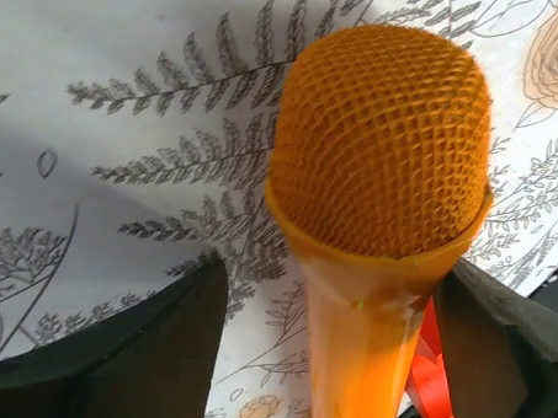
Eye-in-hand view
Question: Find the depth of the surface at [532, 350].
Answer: Around 7.5 centimeters.

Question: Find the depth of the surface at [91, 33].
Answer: Around 10.2 centimeters.

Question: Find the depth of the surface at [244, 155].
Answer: Around 13.2 centimeters.

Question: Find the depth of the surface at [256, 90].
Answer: Around 12.2 centimeters.

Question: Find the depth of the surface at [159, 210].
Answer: Around 13.3 centimeters.

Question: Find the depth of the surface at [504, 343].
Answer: Around 8.0 centimeters.

